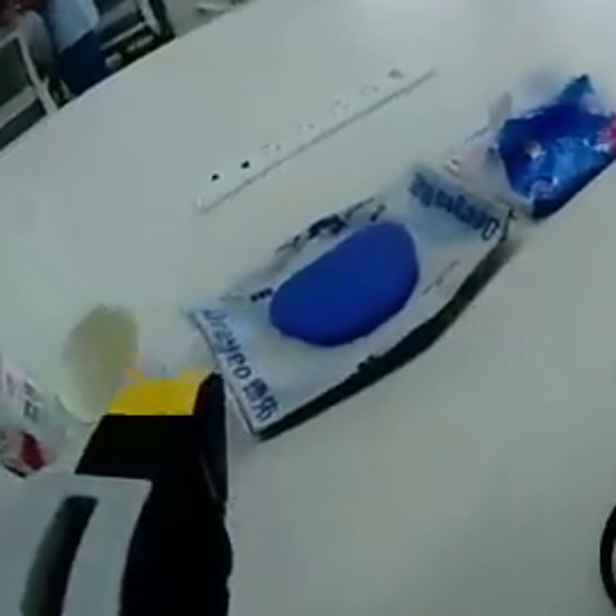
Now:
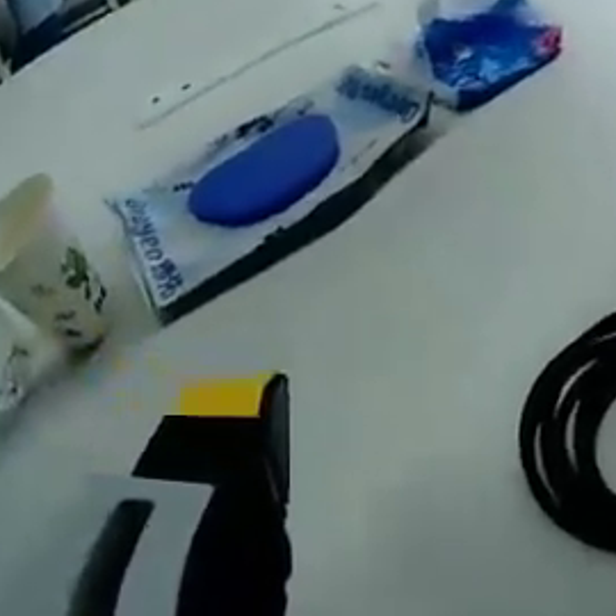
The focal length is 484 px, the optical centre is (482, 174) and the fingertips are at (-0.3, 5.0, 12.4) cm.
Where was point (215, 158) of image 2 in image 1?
[291, 264]
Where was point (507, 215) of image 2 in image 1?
[587, 341]
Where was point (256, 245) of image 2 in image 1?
[349, 373]
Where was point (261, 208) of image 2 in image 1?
[347, 330]
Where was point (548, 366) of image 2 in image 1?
out of view
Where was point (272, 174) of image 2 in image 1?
[354, 292]
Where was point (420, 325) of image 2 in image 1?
[512, 454]
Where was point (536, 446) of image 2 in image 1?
[614, 559]
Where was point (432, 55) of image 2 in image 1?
[506, 160]
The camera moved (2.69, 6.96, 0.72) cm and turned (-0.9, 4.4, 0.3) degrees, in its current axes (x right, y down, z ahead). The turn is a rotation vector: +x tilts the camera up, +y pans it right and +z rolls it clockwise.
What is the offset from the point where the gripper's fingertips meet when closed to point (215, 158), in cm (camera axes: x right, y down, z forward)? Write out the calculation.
In image 1: (291, 264)
Lens distortion: too large to triangulate
Depth by eye ≈ 30.0 cm
Right of the camera ≈ -18.6 cm
Down from the camera ≈ -1.1 cm
From the fingertips = (right, down, depth) − fingertips = (-18.6, -1.1, 30.0) − (-0.3, 5.0, 12.4) = (-18.3, -6.1, 17.6) cm
If I closed now, would that point be between the fingertips? no
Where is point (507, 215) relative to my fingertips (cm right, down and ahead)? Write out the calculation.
In image 1: (587, 341)
Lens distortion: too large to triangulate
Depth by eye ≈ 25.9 cm
Right of the camera = (x − centre x) × depth ÷ focal length = (507 − 482) × 25.9 ÷ 484 = 1.3 cm
Down from the camera = (y − centre y) × depth ÷ focal length = (215 − 174) × 25.9 ÷ 484 = 2.2 cm
From the fingertips = (right, down, depth) − fingertips = (1.3, 2.2, 25.9) − (-0.3, 5.0, 12.4) = (1.6, -2.8, 13.5) cm
If I closed now, would that point be between the fingertips? no
